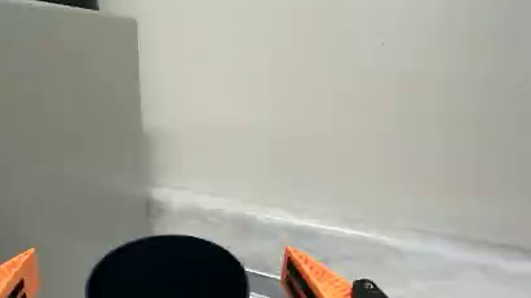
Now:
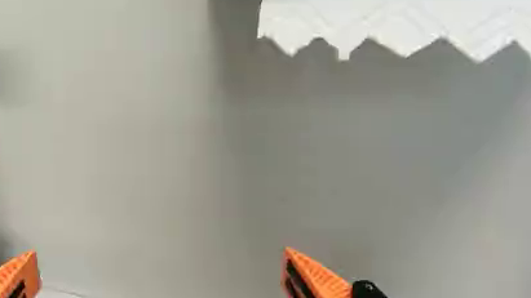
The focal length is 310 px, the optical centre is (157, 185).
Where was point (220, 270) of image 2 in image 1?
[442, 146]
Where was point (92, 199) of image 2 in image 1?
[266, 67]
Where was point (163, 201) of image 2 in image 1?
[371, 55]
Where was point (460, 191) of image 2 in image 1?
out of view
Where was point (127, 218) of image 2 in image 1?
[312, 87]
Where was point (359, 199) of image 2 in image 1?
out of view
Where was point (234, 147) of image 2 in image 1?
out of view
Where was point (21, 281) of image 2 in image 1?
on the gripper
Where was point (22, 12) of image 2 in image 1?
out of view
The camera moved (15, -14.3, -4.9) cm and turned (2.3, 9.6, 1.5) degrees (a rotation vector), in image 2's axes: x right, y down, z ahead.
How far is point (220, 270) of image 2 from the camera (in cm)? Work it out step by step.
Match in image 1: (442, 146)
Lens distortion: small
Corrected for the turn = (442, 146) rotated by (-2.3, -9.6, -1.5) degrees = (357, 157)
Shift in x = 357 - 220 = 137 px
Pixels from centre = 357 - 157 = 200 px
Depth = (focal length * move right - pixels from centre * move ahead) / shift = (310 * 15 - 200 * (-4.9)) / 137 = (4650 - (-980)) / 137 = 5630 / 137 = 41.1 cm
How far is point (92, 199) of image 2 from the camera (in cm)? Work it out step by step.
Match in image 1: (266, 67)
Lens distortion: small
Corrected for the turn = (266, 67) rotated by (-2.3, -9.6, -1.5) degrees = (207, 84)
Shift in x = 207 - 92 = 115 px
Pixels from centre = 207 - 157 = 50 px
Depth = (focal length * move right - pixels from centre * move ahead) / shift = (310 * 15 - 50 * (-4.9)) / 115 = (4650 - (-245)) / 115 = 4895 / 115 = 42.6 cm
